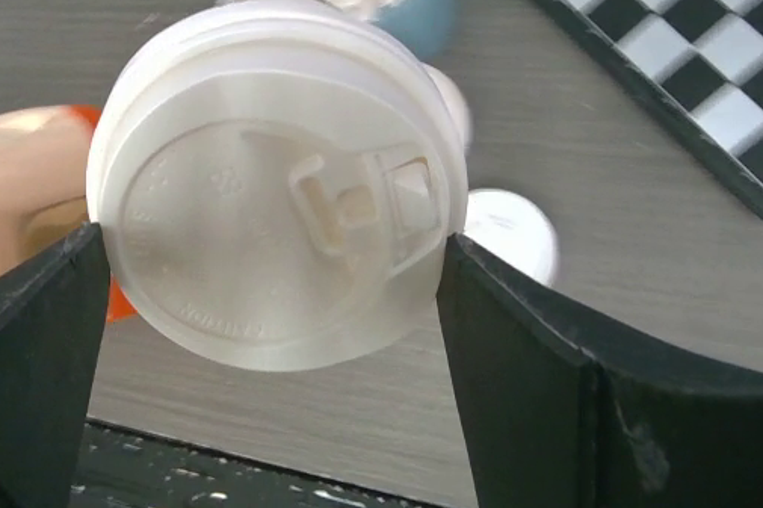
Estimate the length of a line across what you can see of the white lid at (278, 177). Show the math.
Actual size: about 8.5 cm
Endpoints: (209, 358), (342, 14)
Size in the image = sqrt((342 - 209)^2 + (358 - 14)^2) = 369 px
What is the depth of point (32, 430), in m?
0.100
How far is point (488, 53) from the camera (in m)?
0.528
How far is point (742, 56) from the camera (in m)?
0.456
